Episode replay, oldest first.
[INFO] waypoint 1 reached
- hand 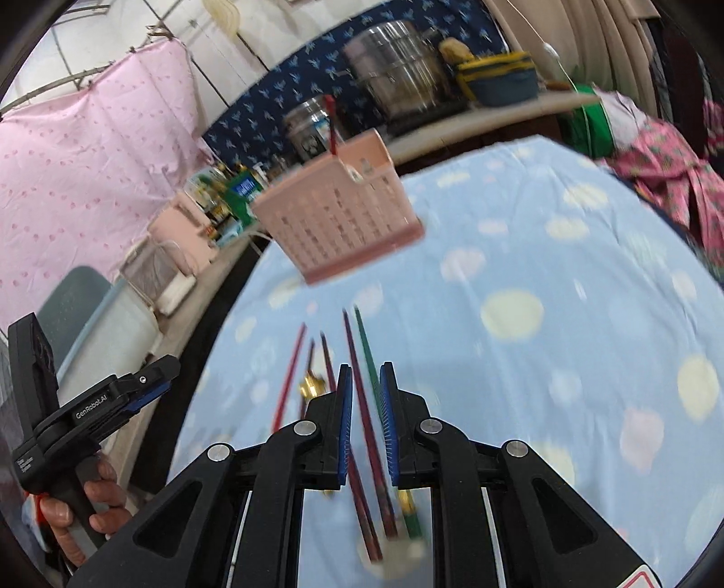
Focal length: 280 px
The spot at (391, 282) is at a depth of 31.2 cm.
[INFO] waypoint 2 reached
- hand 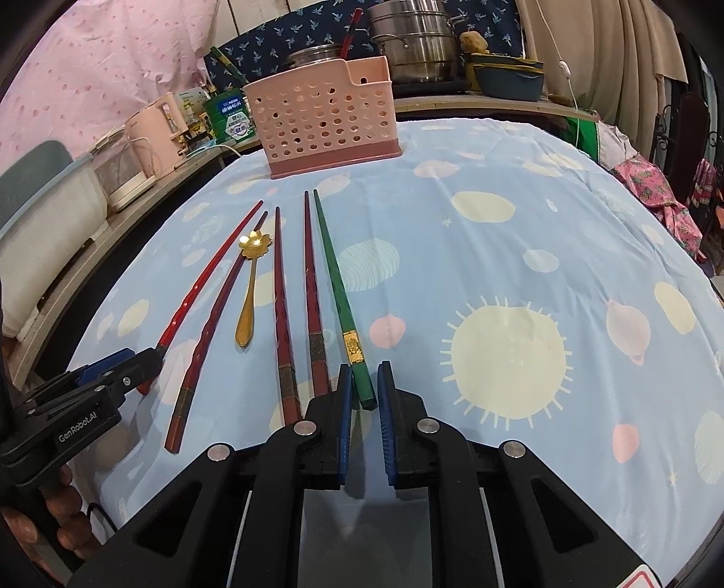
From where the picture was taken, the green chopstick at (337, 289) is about 16.7 cm away.
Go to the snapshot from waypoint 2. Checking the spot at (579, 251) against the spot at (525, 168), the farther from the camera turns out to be the spot at (525, 168).
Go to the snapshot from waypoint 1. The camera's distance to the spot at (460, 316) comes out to 23.3 cm.
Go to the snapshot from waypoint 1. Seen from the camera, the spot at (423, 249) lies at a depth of 32.7 cm.
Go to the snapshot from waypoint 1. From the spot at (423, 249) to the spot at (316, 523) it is 30.3 cm.
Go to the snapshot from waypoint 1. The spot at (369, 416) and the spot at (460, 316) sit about 11.4 cm from each other.
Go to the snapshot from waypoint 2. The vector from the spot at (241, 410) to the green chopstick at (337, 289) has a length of 8.8 cm.
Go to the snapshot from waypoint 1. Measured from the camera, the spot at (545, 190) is 28.6 cm away.
